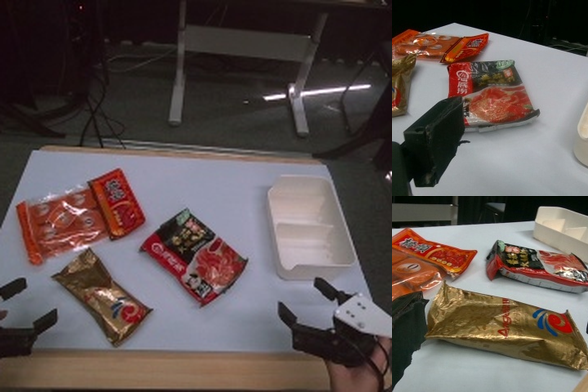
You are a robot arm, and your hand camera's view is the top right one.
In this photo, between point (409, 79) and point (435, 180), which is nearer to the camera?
point (435, 180)

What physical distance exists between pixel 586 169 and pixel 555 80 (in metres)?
0.218

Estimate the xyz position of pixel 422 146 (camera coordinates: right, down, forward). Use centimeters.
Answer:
(-2.3, 1.7, 6.6)

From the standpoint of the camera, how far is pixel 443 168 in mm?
75

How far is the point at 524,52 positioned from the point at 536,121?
27.7cm

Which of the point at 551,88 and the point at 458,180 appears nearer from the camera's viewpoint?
the point at 458,180

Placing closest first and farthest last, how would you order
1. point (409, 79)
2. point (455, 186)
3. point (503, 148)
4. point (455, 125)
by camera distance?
point (455, 125) < point (455, 186) < point (503, 148) < point (409, 79)

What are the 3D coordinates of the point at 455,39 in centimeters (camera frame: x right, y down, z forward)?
(-10.2, -17.5, 55.1)

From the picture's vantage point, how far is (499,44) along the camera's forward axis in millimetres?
562

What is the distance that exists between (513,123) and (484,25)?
5.180 ft

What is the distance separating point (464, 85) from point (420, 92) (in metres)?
0.093

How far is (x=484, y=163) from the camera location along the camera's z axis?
0.789 ft

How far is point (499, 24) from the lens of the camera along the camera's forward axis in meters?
1.552

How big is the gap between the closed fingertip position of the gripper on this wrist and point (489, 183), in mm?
149

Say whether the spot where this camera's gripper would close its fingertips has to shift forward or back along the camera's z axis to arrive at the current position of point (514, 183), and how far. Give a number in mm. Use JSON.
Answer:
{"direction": "forward", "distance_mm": 106}

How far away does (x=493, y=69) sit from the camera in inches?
15.75

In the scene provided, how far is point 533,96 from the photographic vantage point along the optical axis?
1.137 ft

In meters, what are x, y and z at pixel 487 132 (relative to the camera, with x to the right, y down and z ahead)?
(-0.003, 0.053, 0.284)

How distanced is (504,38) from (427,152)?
581mm

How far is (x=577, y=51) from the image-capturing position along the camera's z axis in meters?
1.929

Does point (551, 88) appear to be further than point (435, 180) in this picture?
Yes

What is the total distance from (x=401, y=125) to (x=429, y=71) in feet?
0.562

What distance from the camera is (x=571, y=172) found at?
0.218 meters

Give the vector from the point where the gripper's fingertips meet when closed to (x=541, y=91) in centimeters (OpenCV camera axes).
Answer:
(8.3, -1.9, 24.8)

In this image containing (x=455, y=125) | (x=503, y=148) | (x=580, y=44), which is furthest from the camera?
(x=580, y=44)

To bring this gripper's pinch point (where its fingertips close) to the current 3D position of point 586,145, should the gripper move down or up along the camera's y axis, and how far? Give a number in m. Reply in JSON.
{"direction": "down", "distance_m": 0.051}

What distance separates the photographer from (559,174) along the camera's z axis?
8.60 inches
